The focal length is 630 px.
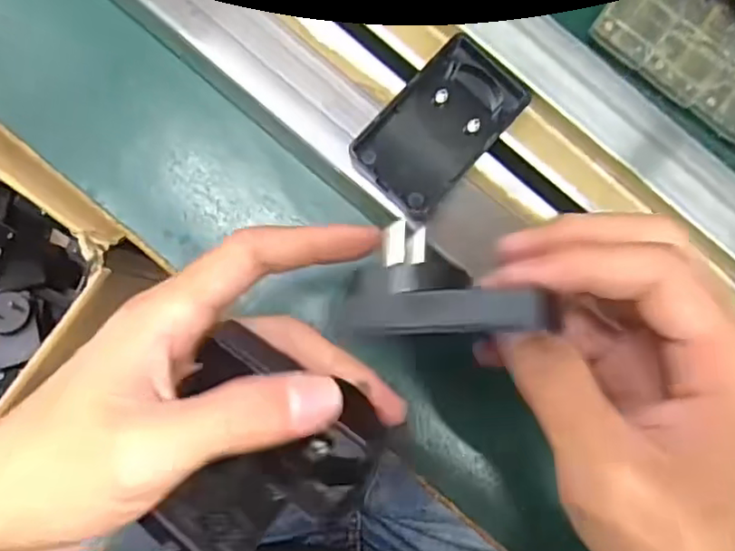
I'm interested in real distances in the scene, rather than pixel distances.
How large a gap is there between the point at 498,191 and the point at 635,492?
140mm

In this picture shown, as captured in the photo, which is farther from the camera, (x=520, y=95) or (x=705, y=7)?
(x=705, y=7)

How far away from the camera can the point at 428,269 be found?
206mm

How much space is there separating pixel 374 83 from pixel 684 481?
19.8cm

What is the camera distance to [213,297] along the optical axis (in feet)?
0.703

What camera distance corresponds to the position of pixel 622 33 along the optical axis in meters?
0.319

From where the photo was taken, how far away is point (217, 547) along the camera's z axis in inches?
8.49

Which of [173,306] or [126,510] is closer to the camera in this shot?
[126,510]

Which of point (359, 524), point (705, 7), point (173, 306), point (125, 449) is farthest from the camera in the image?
point (359, 524)

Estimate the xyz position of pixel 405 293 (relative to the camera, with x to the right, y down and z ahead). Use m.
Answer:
(0.012, 0.006, 0.199)

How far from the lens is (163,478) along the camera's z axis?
18.3 cm

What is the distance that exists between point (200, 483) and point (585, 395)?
0.447 ft

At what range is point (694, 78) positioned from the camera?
32.1 cm

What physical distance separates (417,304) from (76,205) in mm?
227

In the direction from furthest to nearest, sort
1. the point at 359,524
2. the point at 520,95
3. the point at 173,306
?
1. the point at 359,524
2. the point at 520,95
3. the point at 173,306

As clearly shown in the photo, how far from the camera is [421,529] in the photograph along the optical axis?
0.498 m

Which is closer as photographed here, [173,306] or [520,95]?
[173,306]

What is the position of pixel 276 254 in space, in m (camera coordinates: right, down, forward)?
(-0.032, -0.008, 0.223)

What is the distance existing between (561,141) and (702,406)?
0.140 m

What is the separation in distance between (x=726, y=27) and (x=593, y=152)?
0.122 metres

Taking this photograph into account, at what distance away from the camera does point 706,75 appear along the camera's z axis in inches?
12.58

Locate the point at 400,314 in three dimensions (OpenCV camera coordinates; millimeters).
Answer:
(10, 12, 199)

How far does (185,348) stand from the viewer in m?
0.213
